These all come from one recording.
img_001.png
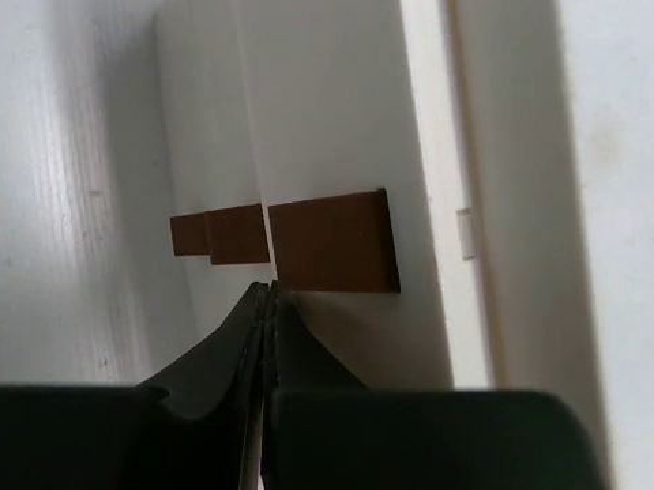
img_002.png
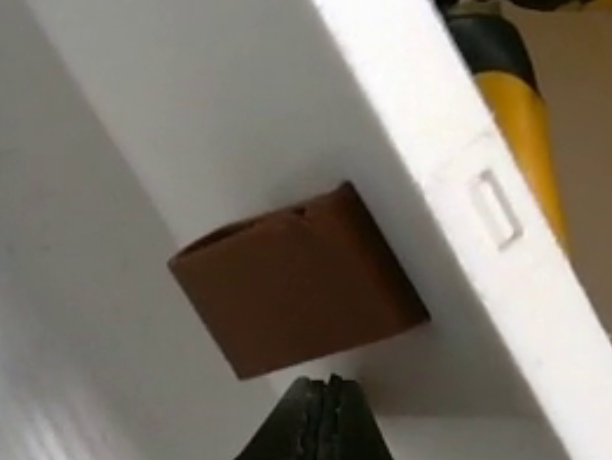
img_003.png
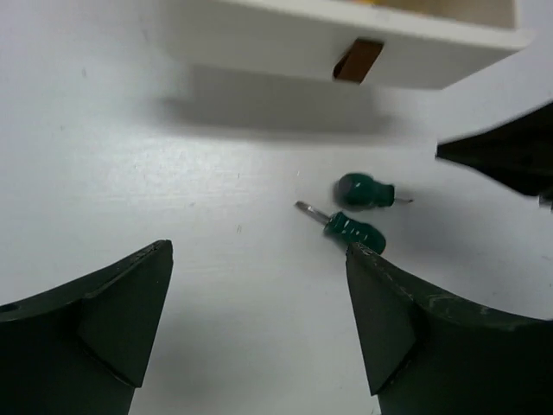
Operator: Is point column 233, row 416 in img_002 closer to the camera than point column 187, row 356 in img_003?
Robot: Yes
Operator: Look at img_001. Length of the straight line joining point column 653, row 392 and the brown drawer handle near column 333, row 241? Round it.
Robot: 0.06 m
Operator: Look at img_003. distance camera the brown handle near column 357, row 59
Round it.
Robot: 0.23 m
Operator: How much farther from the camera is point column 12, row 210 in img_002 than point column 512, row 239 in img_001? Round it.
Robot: 0.14 m
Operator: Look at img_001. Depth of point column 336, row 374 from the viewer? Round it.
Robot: 0.09 m
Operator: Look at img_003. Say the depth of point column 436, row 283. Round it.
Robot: 0.39 m
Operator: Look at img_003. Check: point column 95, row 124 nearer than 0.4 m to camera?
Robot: Yes
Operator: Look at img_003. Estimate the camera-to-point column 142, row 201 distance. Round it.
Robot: 0.30 m
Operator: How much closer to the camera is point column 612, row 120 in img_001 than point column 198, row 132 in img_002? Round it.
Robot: 0.06 m
